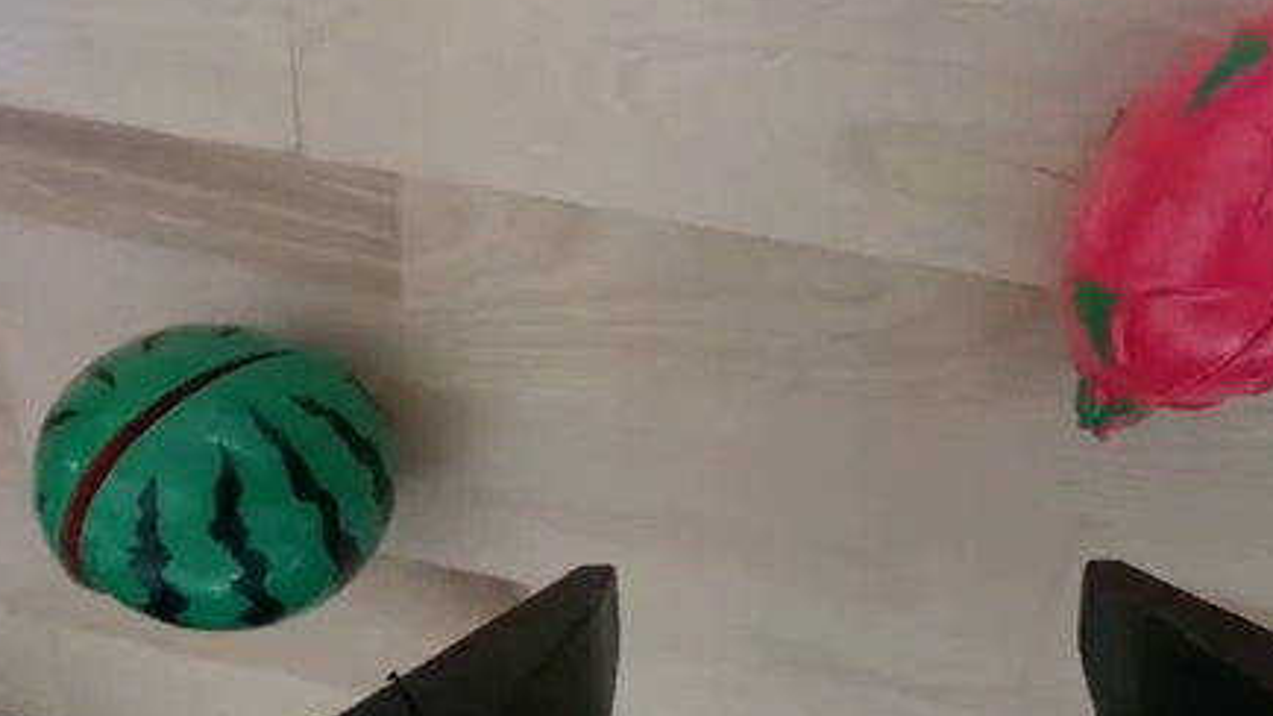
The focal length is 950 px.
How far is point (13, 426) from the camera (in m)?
0.234
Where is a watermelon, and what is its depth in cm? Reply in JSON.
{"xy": [215, 473], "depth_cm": 16.5}
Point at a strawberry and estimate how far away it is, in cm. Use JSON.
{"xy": [1268, 192], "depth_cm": 12.9}
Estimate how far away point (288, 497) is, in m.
0.171
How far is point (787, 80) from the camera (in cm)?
17.3
